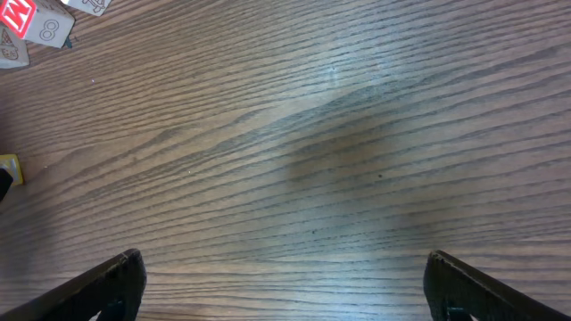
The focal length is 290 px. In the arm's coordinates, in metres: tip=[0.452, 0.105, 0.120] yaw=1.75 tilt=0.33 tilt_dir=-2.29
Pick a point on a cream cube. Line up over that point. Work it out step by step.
Cream cube: at (14, 48)
Going straight down, the gripper lands at: (319, 178)
Error right in the image ≈ -0.273 m
Error up in the image ≈ 0.102 m
Image right, in the arm's axes = (cos(yaw), sin(yaw)) = (cos(1.75), sin(1.75)) = (-0.178, 0.984)
Image up, in the arm's axes = (-sin(yaw), cos(yaw)) = (-0.984, -0.178)
Move = error right × image right + error up × image up = -0.273 × (-0.178, 0.984) + 0.102 × (-0.984, -0.178) = (-0.052, -0.287) m
New position = tip + move = (0.452, 0.105) + (-0.052, -0.287) = (0.400, -0.182) m
Length of the move = √((-0.052)² + (-0.287)²) = 0.292 m
Lined up already (within 0.02 m)? 0.292 ≥ 0.02, so no
